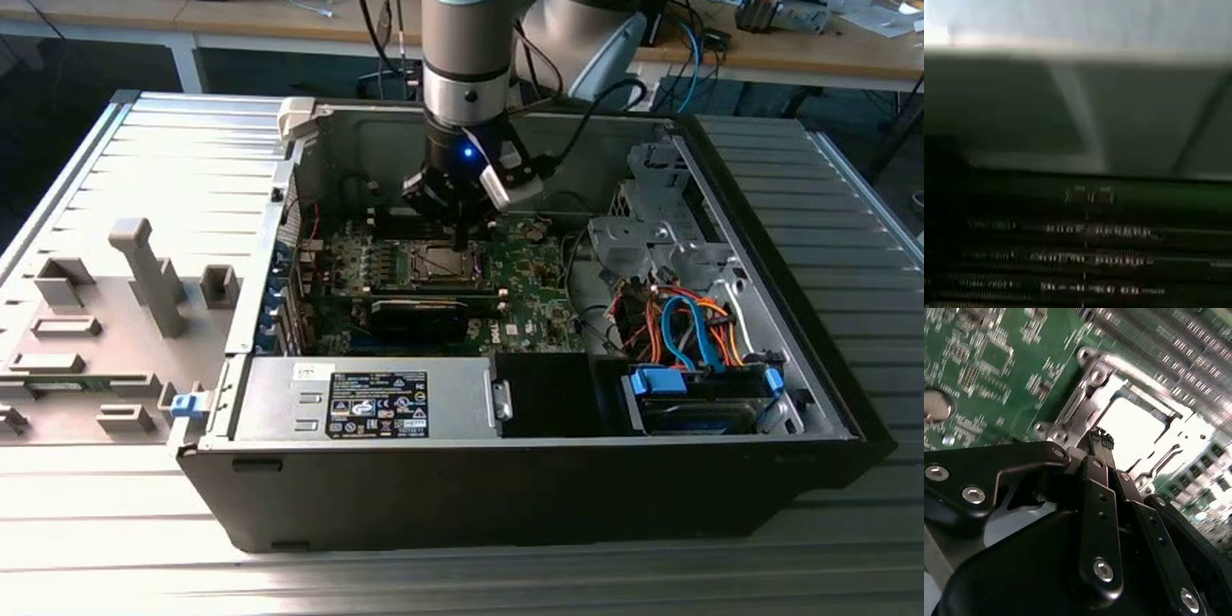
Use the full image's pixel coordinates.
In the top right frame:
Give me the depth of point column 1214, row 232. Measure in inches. About 6.9 in
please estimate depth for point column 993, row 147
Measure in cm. About 16.0 cm
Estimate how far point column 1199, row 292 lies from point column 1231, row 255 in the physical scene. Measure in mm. About 17 mm
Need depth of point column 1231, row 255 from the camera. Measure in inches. About 6.8 in
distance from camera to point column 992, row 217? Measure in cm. About 18.5 cm
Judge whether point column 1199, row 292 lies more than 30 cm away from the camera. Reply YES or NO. NO
